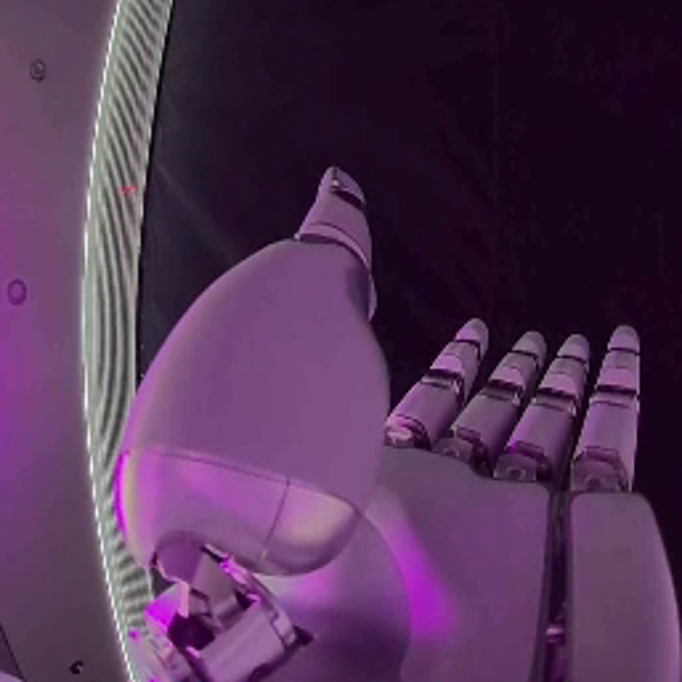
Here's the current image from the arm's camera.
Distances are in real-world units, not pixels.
**Give me the direct distance from point [213, 62] to point [680, 245].**
roughly 109.0 cm

**What depth does the camera see point [367, 27] at?**
roughly 53.8 cm

**So how far away from us is point [505, 3] in this picture?**
roughly 38.9 cm

**Which of these is closer to the viewer: point [128, 78] or point [431, 203]?**
point [431, 203]

**What's the distance from my viewpoint to point [409, 49]?**
roughly 49.4 cm

**Camera distance of point [680, 245]?**
roughly 32.3 cm

